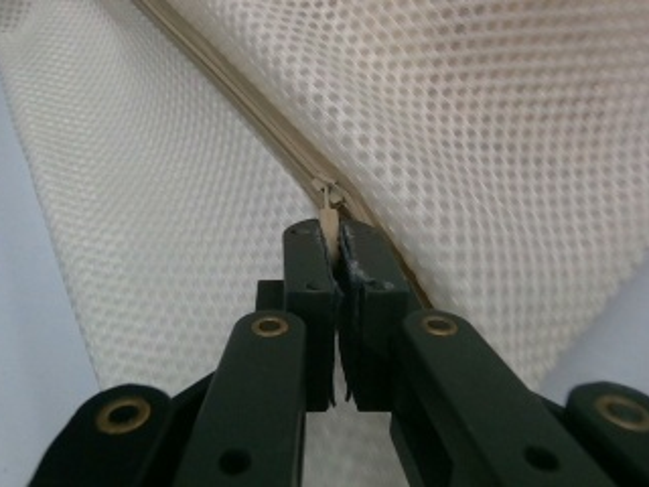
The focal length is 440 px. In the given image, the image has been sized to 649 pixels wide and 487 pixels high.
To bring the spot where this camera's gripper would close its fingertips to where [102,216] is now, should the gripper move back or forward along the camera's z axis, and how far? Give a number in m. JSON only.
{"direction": "forward", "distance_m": 0.034}

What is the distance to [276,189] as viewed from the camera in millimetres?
125

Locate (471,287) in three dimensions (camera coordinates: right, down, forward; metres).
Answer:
(0.030, 0.009, 0.092)

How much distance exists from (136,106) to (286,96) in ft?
0.305

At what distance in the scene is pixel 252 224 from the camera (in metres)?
0.125

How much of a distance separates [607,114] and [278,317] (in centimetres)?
11.6

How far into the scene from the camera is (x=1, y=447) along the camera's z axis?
0.126 metres

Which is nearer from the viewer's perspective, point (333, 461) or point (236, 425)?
point (236, 425)

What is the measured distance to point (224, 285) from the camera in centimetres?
11.9

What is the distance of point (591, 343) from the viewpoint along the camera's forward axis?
106mm

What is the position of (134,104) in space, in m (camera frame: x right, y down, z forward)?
(-0.075, -0.055, 0.171)

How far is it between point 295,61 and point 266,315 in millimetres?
66

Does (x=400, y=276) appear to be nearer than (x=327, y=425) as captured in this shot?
Yes

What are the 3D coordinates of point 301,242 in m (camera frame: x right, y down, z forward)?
(-0.005, 0.000, 0.087)

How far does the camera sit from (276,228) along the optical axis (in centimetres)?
12.0

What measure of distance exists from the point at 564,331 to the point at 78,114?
0.188 meters

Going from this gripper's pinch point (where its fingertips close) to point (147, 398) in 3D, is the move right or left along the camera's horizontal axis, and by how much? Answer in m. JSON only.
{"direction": "left", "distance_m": 0.026}

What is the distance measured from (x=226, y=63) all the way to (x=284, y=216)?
56 millimetres

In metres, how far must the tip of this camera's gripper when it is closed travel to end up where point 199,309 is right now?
0.039

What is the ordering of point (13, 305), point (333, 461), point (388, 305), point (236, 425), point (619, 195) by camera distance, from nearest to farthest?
point (236, 425) → point (388, 305) → point (333, 461) → point (619, 195) → point (13, 305)

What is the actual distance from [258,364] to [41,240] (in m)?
0.141

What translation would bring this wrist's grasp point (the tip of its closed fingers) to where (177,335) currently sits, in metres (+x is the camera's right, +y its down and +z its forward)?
(-0.042, 0.018, 0.001)

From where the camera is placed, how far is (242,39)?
11.2cm

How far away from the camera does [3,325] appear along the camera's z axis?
0.146 metres

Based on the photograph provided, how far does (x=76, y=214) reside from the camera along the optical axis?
0.498ft

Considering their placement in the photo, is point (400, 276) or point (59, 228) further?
point (59, 228)

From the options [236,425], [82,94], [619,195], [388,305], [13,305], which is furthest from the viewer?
[82,94]
